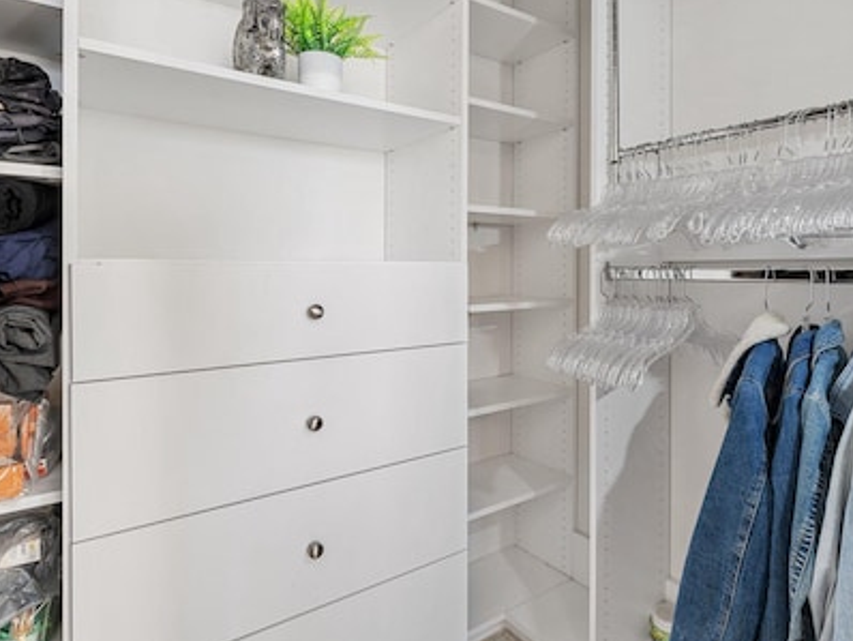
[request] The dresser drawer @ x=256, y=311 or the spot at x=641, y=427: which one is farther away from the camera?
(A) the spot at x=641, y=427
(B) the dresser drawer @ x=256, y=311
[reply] A
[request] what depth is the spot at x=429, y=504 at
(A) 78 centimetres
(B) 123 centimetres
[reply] B
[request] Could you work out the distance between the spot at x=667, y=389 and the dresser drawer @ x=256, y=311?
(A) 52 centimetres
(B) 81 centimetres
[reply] B
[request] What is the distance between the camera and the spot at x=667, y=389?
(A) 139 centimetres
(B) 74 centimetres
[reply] A
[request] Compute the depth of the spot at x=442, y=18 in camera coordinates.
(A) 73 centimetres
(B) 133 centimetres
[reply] B
